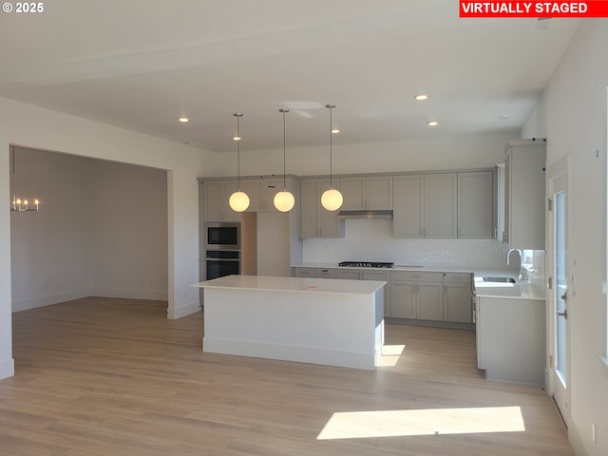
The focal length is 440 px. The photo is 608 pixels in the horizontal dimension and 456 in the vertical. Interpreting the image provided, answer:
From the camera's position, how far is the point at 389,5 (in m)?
2.81

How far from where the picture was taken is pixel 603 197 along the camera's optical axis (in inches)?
92.4

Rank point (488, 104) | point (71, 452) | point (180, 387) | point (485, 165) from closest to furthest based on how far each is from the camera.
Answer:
point (71, 452)
point (180, 387)
point (488, 104)
point (485, 165)

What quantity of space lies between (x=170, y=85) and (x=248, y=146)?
3.46 meters

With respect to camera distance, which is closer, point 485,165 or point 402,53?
point 402,53

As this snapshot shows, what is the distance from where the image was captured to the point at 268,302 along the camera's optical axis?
5129 millimetres

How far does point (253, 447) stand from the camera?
306 centimetres

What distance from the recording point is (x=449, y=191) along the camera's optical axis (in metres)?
6.65

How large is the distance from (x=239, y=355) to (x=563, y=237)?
3601 mm

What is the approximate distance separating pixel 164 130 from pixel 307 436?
469 centimetres

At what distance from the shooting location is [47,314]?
7.56 m

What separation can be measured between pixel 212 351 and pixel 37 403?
192cm

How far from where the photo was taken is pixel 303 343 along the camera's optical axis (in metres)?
4.96

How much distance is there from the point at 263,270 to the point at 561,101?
210 inches

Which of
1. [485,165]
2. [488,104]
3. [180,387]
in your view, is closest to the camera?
[180,387]

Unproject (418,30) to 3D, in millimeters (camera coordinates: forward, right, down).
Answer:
(2957, 774, -1332)

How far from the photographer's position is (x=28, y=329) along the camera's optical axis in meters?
6.55

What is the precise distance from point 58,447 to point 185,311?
4400 mm

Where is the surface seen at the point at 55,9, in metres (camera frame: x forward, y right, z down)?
(2.82, -1.60, -1.41)

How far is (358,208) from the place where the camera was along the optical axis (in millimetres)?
7105

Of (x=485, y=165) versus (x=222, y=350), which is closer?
(x=222, y=350)

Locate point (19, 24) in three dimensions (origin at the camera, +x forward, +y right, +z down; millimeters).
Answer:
(3027, -1969, -1410)

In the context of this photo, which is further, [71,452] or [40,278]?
[40,278]
